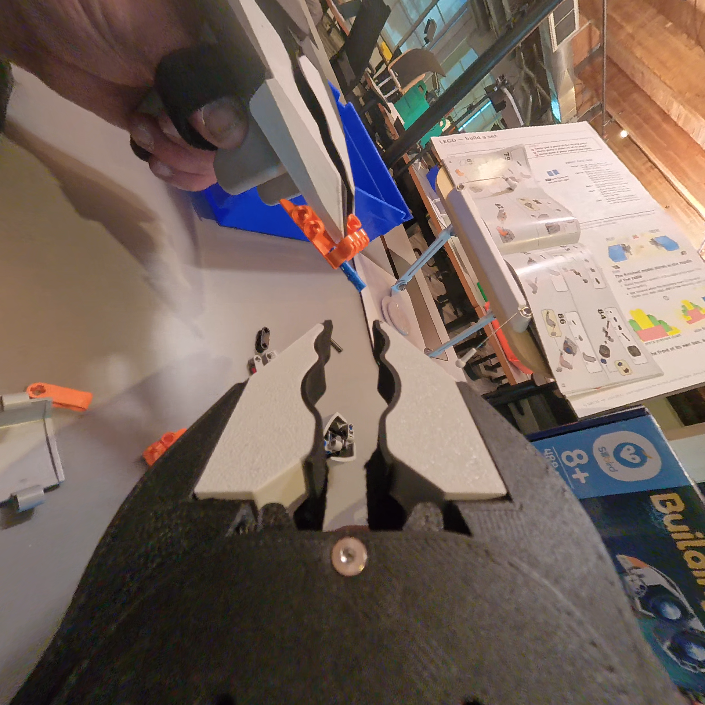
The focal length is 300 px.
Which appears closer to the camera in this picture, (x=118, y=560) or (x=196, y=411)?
(x=118, y=560)

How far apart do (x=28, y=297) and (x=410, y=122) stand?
10.661 ft

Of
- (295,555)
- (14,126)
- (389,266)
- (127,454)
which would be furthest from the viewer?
(389,266)

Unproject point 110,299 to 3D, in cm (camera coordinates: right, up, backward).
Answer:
(-15.0, 3.3, -18.4)

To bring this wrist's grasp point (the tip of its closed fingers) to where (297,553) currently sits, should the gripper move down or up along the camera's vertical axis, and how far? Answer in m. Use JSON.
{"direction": "down", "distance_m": 0.049}

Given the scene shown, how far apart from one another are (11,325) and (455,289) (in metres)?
2.003

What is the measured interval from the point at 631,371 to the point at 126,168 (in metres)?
0.510

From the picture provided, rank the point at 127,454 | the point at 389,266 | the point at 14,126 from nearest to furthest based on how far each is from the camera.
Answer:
the point at 127,454 → the point at 14,126 → the point at 389,266

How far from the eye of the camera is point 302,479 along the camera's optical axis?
7.0 cm

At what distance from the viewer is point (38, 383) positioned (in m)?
0.138

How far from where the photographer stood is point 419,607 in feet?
0.144

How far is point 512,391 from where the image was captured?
142.9 cm

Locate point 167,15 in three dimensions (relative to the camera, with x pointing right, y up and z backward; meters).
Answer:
(-0.076, 0.139, -0.122)

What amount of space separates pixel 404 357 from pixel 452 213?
366 mm

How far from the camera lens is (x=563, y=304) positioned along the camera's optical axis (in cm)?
33.4

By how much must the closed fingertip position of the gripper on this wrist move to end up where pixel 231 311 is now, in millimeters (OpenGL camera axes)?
(-103, 20, -97)

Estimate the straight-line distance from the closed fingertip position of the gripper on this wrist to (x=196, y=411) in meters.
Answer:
0.123

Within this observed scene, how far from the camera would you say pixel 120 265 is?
0.198 meters

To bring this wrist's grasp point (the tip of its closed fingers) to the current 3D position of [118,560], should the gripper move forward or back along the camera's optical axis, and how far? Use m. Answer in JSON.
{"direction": "back", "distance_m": 0.100}

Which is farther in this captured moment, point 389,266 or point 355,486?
point 389,266

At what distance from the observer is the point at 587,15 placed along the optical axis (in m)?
4.088

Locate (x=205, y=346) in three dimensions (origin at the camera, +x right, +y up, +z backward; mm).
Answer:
(-109, 4, -219)

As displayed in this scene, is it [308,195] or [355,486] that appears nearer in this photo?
[308,195]

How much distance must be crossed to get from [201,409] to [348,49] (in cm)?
300.9

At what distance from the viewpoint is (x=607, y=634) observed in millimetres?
45

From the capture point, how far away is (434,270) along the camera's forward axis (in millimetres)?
2934

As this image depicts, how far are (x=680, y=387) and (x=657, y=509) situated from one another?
0.145m
